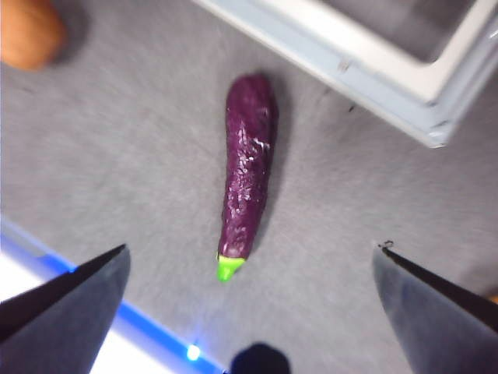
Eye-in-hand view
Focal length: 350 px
Query: How much further along its pointing direction must the tool tip go to reach the level of the orange-brown potato at (x=33, y=30)?
Result: 7.2 inches
Query: If the gripper moves 4 inches in the direction it points, is it still short of the eggplant at (x=251, y=118), or not?
Result: yes
Query: lateral offset of the orange-brown potato at (x=33, y=30) from the gripper fingers?
Result: left by 6.5 inches
